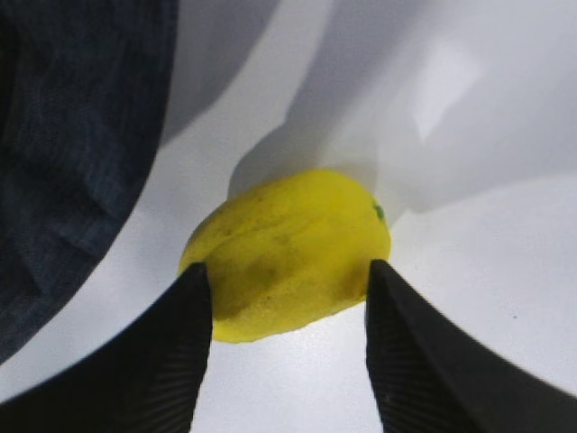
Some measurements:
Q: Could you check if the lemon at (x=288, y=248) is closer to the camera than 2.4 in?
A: nope
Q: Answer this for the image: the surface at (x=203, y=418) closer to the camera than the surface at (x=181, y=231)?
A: nope
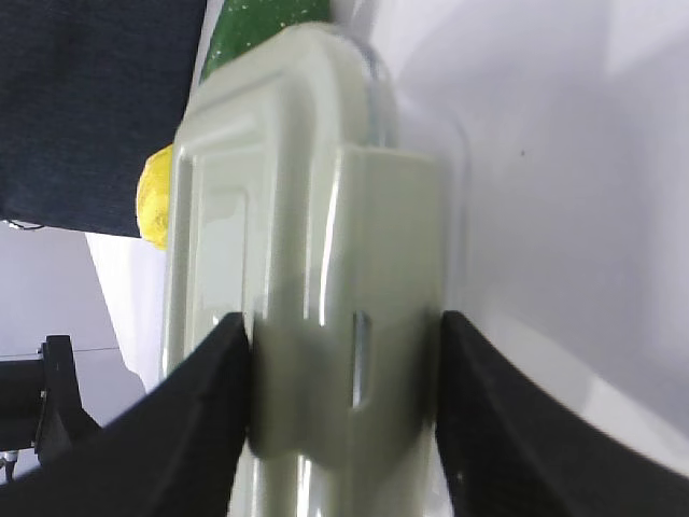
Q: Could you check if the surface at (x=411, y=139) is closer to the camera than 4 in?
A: nope
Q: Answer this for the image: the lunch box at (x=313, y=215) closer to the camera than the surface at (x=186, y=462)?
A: nope
